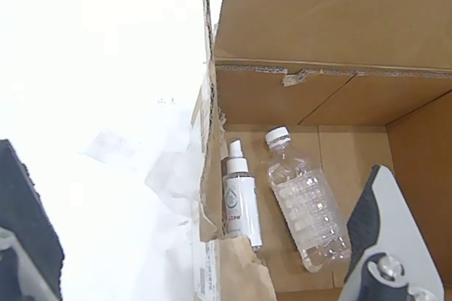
Between the box seen at (366, 48) and the bottle seen at (317, 226), what's the distance (inches)? Tell me briefly.
Answer:
Just about 8.1 in.
How wide is the bottle seen at (317, 226) where the fingers would close on it (inches)? Tell me briefly.
Answer:
About 2.5 in across.
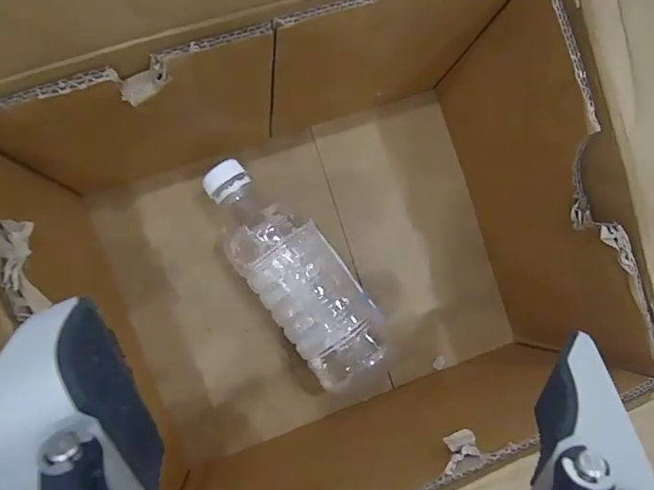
Between the bottle seen at (289, 265) and the box seen at (644, 142), what's the distance (inches)? Tell me briefly.
Answer:
Just about 8.5 in.
